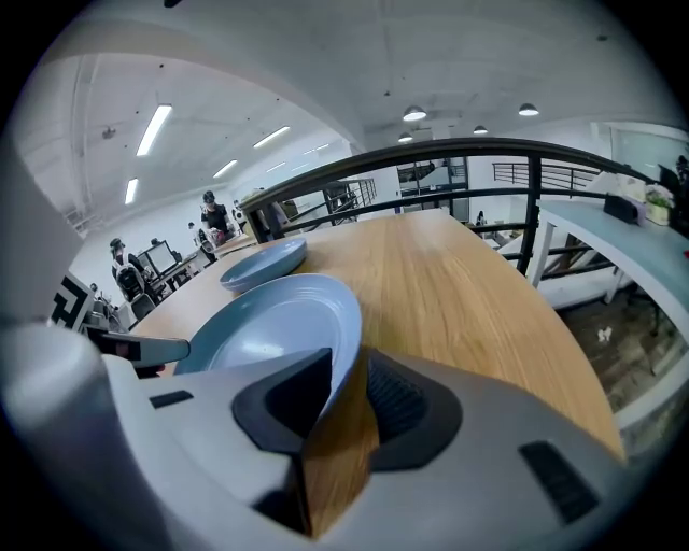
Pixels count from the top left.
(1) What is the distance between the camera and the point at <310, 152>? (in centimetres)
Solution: roughly 427.6 centimetres
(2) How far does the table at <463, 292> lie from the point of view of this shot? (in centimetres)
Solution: roughly 18.1 centimetres
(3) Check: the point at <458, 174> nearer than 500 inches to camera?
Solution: yes
